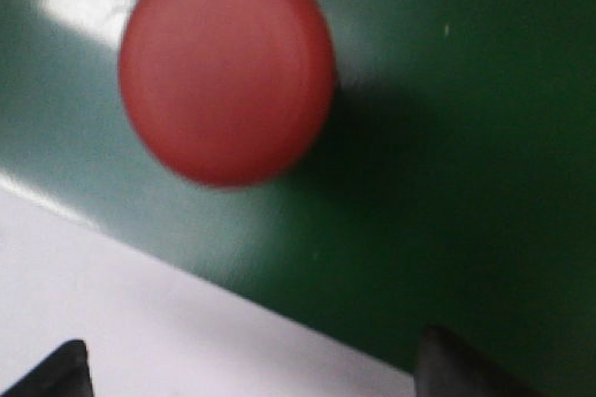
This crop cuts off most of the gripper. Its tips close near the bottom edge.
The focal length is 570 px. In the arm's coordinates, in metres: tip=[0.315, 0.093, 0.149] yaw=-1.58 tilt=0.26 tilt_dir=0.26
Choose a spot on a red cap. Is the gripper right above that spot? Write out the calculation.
Red cap: at (227, 52)
Going straight down, the gripper lands at: (275, 300)
Error right in the image ≈ -0.003 m
Error up in the image ≈ 0.061 m
Image right, in the arm's axes = (cos(yaw), sin(yaw)) = (cos(-1.58), sin(-1.58)) = (-0.009, -1.000)
Image up, in the arm's axes = (-sin(yaw), cos(yaw)) = (1.000, -0.009)
Move = error right × image right + error up × image up = -0.003 × (-0.009, -1.000) + 0.061 × (1.000, -0.009) = (0.061, 0.002) m
Goal = tip + move = (0.315, 0.093) + (0.061, 0.002) = (0.376, 0.095) m
Distance to move = √(0.061² + 0.002²) = 0.061 m
Lined up (within 0.02 m)? 0.061 ≥ 0.02, so no
